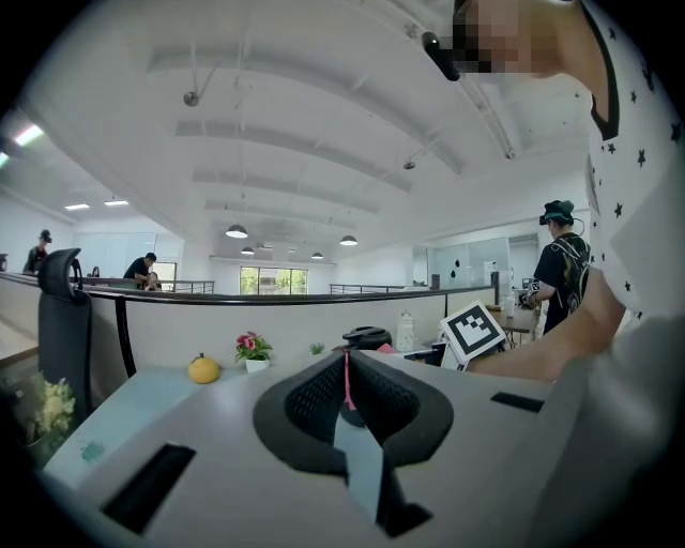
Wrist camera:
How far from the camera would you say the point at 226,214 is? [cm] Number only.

455.7

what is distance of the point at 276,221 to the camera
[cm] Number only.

566.5

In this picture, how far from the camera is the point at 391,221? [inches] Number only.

195.9

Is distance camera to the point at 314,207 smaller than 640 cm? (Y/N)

Y.

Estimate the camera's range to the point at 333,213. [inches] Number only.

212.9

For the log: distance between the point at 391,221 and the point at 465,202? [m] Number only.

2.339

